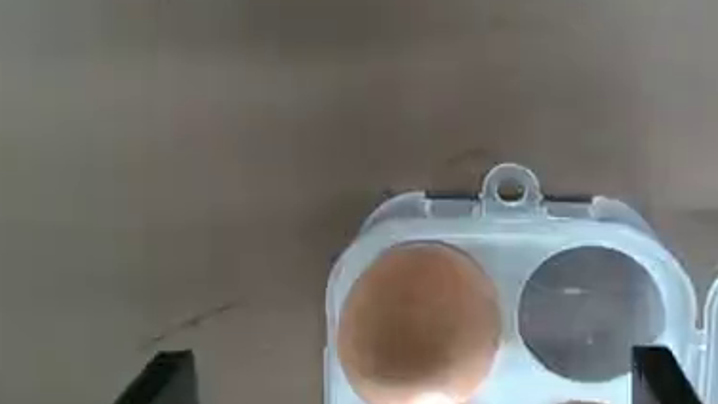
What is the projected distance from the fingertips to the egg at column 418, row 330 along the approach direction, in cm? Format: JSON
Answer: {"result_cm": 2.8}
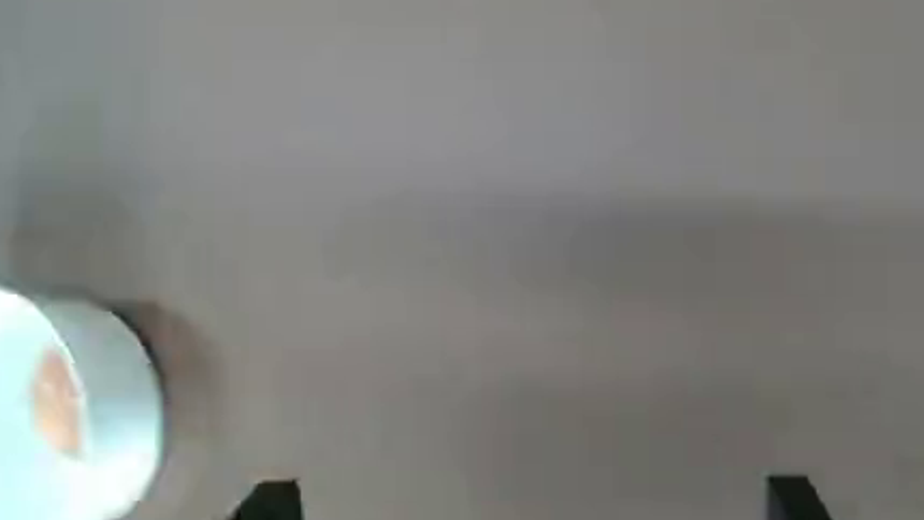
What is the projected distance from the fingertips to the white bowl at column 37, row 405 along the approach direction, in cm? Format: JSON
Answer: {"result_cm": 23.2}
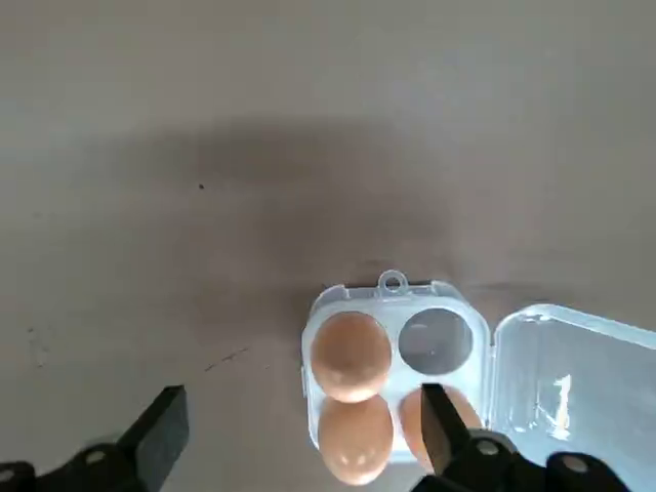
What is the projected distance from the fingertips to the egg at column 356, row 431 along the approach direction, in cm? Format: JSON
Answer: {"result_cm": 5.4}
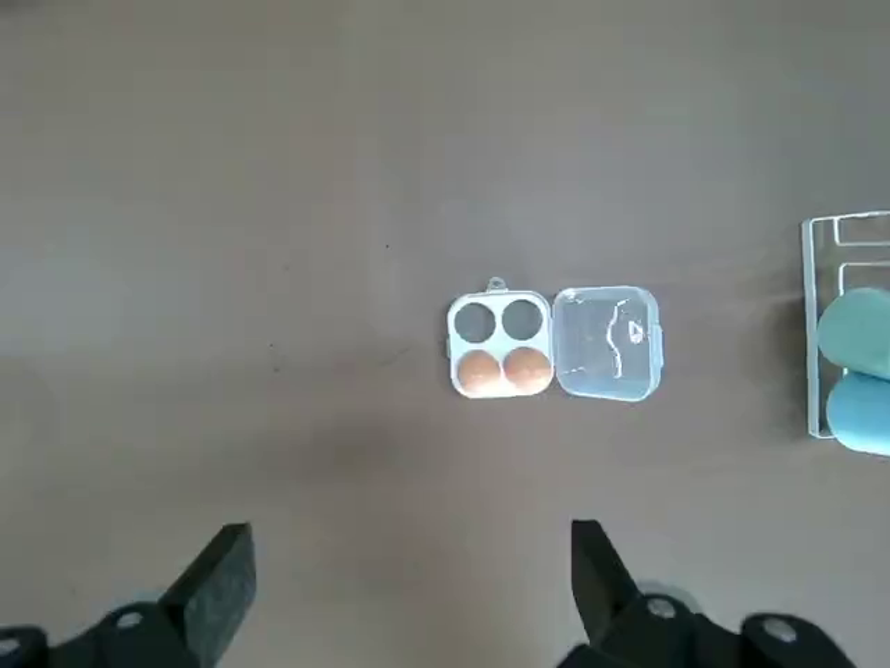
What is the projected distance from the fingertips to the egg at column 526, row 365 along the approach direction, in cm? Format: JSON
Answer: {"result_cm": 37.1}
